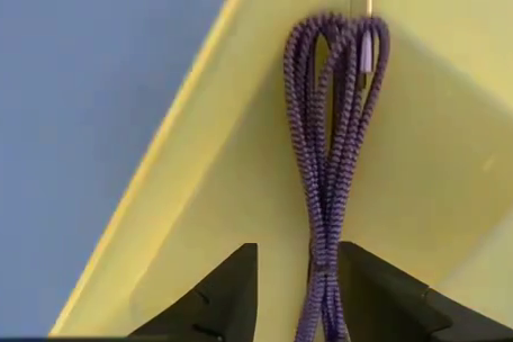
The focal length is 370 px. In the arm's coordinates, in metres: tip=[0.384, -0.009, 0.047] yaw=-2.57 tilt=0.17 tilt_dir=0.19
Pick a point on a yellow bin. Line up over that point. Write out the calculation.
Yellow bin: pixel (492, 196)
Going straight down, the gripper lands at: (313, 229)
Error right in the picture ≈ 0.066 m
Error up in the picture ≈ 0.011 m
Picture right, in the arm's axes = (cos(yaw), sin(yaw)) = (cos(-2.57), sin(-2.57)) = (-0.841, -0.541)
Picture up, in the arm's axes = (-sin(yaw), cos(yaw)) = (0.541, -0.841)
Move = error right · picture right + error up · picture up = 0.066 · (-0.841, -0.541) + 0.011 · (0.541, -0.841) = (-0.050, -0.045) m
New position = tip + move = (0.384, -0.009) + (-0.050, -0.045) = (0.334, -0.054) m
Length of the move = √((-0.050)² + (-0.045)²) = 0.067 m
Lined up already (within 0.02 m)? 0.067 ≥ 0.02, so no
